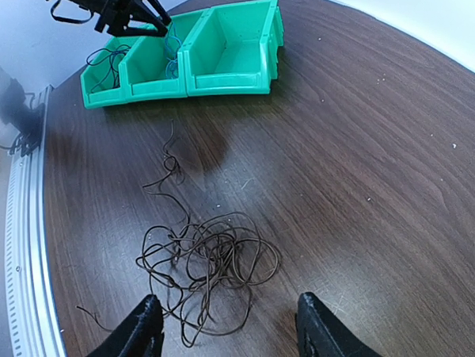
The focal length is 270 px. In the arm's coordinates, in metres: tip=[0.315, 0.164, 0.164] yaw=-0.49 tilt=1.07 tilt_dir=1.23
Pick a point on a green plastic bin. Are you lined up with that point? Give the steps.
Green plastic bin: pixel (229, 55)
Spot straight below the gripper: (277, 322)
Offset right in the image ≈ -0.030 m
Offset up in the image ≈ 0.410 m
Image right, in the arm's axes = (cos(yaw), sin(yaw)) = (cos(-0.49), sin(-0.49)) = (0.882, -0.471)
Image up, in the arm's axes = (-sin(yaw), cos(yaw)) = (0.471, 0.882)
Move = offset right * image right + offset up * image up = -0.030 * (0.882, -0.471) + 0.410 * (0.471, 0.882) = (0.167, 0.376) m
Goal = tip + move = (0.315, 0.164) + (0.167, 0.376) = (0.482, 0.540) m
Distance to move = sqrt(0.167^2 + 0.376^2) = 0.411 m
Lined up (within 0.02 m)? 0.411 >= 0.02, so no
